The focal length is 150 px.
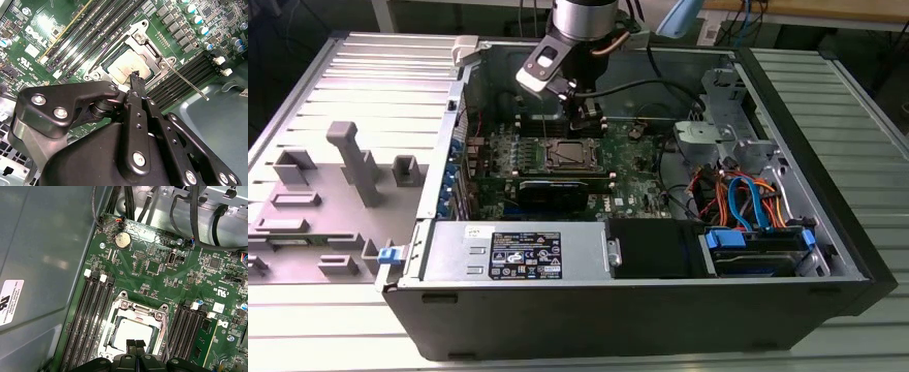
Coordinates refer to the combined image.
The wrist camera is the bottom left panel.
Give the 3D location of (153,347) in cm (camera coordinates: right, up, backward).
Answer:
(3.8, -8.5, -19.6)

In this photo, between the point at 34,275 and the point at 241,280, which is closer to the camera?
the point at 34,275

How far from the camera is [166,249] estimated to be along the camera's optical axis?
20.0cm

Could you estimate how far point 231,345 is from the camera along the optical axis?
19.5cm

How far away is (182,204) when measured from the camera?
0.21 meters

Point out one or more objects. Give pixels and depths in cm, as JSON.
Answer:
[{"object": "cpu cover", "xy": [136, 310], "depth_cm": 19.4}]

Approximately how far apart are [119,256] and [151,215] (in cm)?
7.7

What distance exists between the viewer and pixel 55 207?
111 millimetres

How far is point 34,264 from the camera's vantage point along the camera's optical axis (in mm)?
108

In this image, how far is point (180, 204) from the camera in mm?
213

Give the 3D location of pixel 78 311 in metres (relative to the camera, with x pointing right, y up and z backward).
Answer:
(-0.060, -0.040, -0.200)

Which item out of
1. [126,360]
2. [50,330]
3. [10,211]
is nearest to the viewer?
[10,211]

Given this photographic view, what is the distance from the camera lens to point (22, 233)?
3.46 inches

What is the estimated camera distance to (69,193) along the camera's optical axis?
0.12m

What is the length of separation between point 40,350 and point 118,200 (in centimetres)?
21.8

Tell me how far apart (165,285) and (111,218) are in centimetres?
11.3

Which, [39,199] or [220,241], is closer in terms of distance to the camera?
[39,199]

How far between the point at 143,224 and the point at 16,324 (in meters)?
0.17
